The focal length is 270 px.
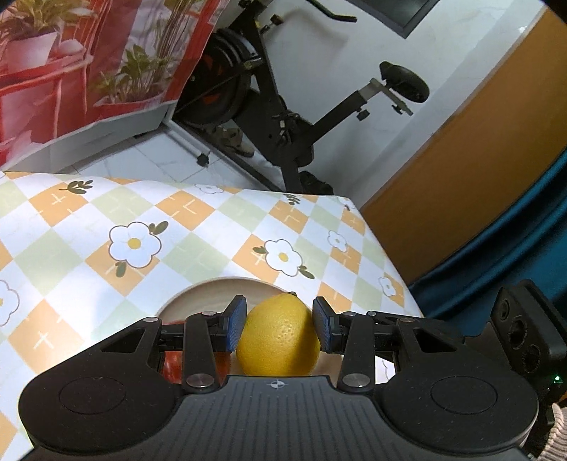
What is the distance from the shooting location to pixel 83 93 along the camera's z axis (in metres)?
0.517

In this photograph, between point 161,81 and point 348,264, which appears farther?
point 161,81

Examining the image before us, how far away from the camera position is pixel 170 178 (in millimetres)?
982

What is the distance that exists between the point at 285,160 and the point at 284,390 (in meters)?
1.102

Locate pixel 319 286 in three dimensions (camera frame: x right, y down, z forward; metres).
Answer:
(0.054, 0.059, 0.335)

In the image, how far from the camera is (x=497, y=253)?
1.955 feet

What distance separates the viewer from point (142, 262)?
9.08 inches

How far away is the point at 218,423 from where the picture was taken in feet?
0.151

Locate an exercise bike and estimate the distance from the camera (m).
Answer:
(284, 117), 0.812 m

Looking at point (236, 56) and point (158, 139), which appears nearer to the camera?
point (236, 56)

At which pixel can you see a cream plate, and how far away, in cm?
(213, 294), 23.0 cm

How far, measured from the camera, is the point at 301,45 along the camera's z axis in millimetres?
1013

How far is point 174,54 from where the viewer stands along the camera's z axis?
28.63 inches

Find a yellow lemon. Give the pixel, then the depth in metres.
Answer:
(278,337), 0.136 metres

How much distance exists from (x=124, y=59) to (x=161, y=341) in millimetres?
867

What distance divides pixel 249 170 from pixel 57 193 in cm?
105.8

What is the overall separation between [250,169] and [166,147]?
1.349 ft

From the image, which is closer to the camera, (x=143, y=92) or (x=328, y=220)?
(x=328, y=220)

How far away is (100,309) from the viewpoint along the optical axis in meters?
0.182

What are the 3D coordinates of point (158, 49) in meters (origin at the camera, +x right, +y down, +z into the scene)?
(-0.397, -0.637, 0.647)
